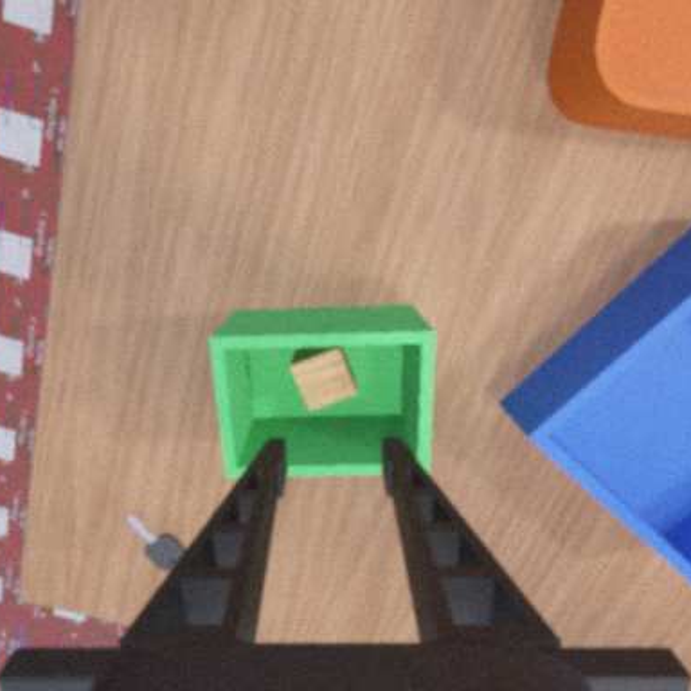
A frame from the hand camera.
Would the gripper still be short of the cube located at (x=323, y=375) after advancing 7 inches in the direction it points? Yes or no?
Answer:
no
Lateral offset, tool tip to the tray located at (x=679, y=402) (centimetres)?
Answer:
20.4 centimetres to the right
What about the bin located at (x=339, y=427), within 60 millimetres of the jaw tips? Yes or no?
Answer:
no
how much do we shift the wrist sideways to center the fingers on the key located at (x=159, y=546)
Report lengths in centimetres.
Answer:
11.6 centimetres to the left
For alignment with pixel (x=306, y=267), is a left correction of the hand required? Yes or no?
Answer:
yes
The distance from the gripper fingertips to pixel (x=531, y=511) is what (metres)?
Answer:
0.197 metres
